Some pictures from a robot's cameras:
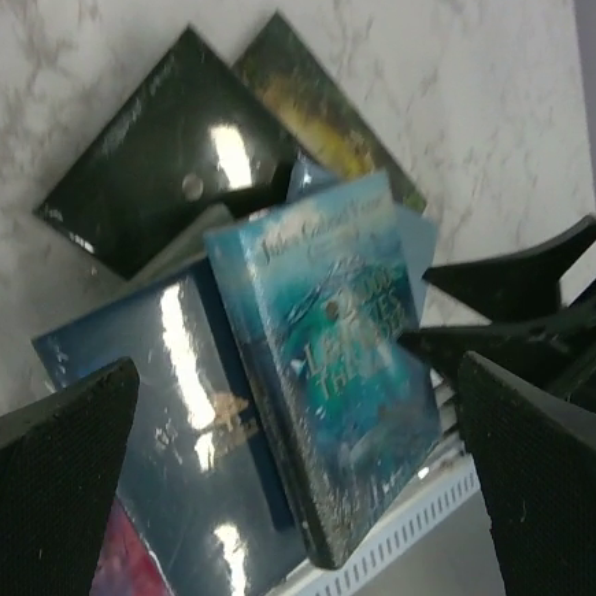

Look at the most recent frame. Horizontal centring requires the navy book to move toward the right.
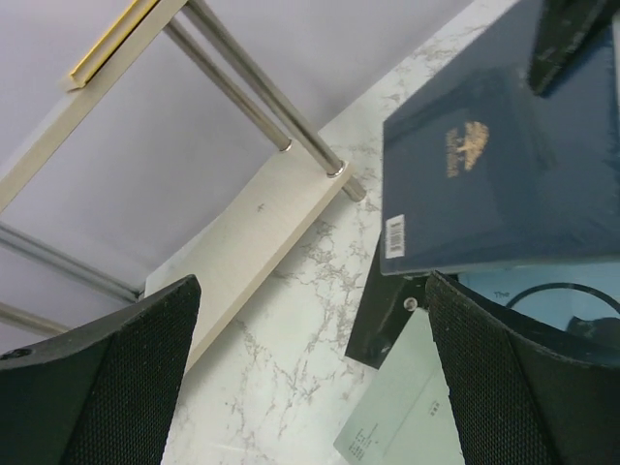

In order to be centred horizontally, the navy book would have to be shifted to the left.
